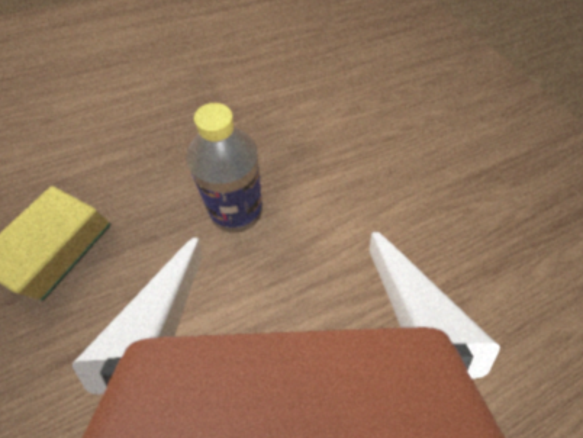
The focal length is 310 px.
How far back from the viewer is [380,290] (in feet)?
1.16

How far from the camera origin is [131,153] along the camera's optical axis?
1.388ft

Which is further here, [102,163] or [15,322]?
[102,163]

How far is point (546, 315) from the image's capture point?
350 millimetres

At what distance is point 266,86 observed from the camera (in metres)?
0.49

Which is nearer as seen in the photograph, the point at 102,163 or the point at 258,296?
the point at 258,296

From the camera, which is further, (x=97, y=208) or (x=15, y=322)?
(x=97, y=208)

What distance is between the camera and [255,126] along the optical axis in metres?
0.45

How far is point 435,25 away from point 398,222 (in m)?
0.46

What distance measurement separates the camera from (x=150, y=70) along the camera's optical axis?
0.50 meters

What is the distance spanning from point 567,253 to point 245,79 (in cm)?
51.3

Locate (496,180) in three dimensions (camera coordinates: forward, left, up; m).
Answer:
(0.428, -0.288, 0.055)

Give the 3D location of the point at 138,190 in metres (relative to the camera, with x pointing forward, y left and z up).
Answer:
(0.398, 0.197, 0.037)

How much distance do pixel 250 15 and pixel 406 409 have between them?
67.7 cm

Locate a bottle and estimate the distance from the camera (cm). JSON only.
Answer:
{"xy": [225, 170], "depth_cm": 27.1}

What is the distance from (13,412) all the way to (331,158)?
0.43 metres

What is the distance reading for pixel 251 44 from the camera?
0.54 meters

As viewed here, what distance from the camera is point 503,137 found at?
464 millimetres

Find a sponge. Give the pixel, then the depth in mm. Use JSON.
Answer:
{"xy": [42, 244], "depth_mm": 320}
